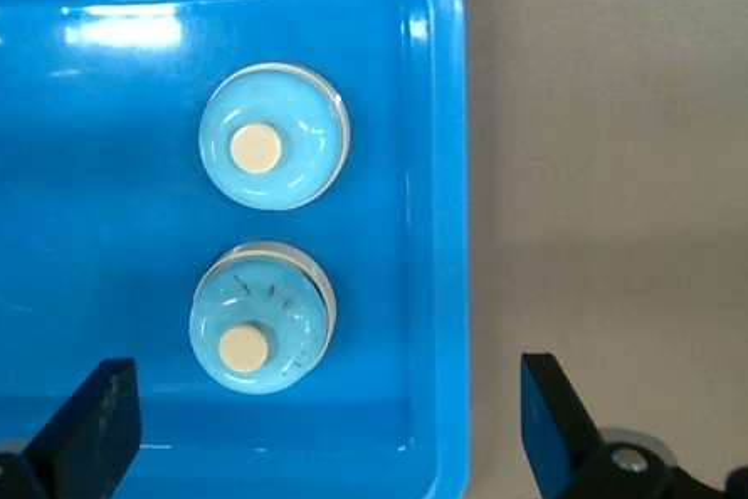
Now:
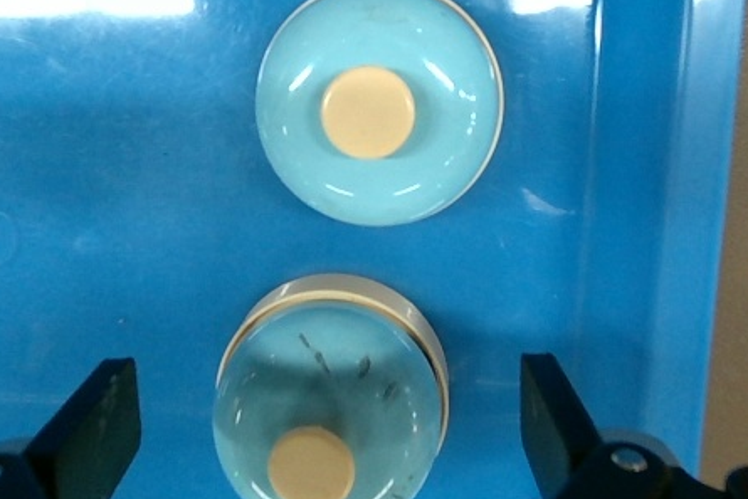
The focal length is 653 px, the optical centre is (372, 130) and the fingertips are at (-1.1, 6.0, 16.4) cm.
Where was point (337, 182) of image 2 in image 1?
[248, 187]
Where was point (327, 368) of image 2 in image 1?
[250, 292]
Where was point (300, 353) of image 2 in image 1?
[234, 285]
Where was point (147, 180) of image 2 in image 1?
[141, 191]
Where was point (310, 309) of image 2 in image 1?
[240, 261]
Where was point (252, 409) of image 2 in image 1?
[210, 318]
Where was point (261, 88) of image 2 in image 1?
[201, 134]
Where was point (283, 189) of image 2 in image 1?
[221, 192]
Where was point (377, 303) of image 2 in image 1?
[282, 255]
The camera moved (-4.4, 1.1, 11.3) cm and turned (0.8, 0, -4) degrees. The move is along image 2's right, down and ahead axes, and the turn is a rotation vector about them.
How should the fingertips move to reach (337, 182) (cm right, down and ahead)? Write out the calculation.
In image 1: (248, 187)
Lens distortion: small
Without the rotation = (248, 187) rotated by (-0.8, 0, 4) degrees = (244, 187)
Parallax in x = 244 - 337 = -93 px
Pixels from centre = 244 - 372 = -128 px
Depth = (focal length · move right - pixels from centre · move ahead) / parallax = (653 · (-4.4) - (-128) · 11.3) / (-93) = (-2873.2 - (-1446.4)) / (-93) = -1426.8 / (-93) = 15.3 cm
Right of the camera = (x - centre x) · depth / focal length = (337 - 372) · 15.3 / 653 = -0.8 cm
Down from the camera = (y - centre y) · depth / focal length = (182 - 130) · 15.3 / 653 = 1.2 cm
Offset = (right, down, depth) - fingertips = (-0.8, 1.2, 15.3) - (-1.1, 6.0, 16.4) = (0.3, -4.8, -1.1) cm
Between the fingers? no
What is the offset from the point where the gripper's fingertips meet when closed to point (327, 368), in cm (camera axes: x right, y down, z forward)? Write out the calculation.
In image 1: (250, 292)
Lens distortion: small
Without the rotation = (250, 292) rotated by (-0.8, 0, 4) degrees = (238, 293)
Parallax in x = 238 - 327 = -89 px
Pixels from centre = 238 - 372 = -134 px
Depth = (focal length · move right - pixels from centre · move ahead) / parallax = (653 · (-4.4) - (-134) · 11.3) / (-89) = (-2873.2 - (-1514.2)) / (-89) = -1359 / (-89) = 15.3 cm
Right of the camera = (x - centre x) · depth / focal length = (327 - 372) · 15.3 / 653 = -1.1 cm
Down from the camera = (y - centre y) · depth / focal length = (368 - 130) · 15.3 / 653 = 5.6 cm
Offset = (right, down, depth) - fingertips = (-1.1, 5.6, 15.3) - (-1.1, 6.0, 16.4) = (0.0, -0.4, -1.1) cm
Between the fingers? yes
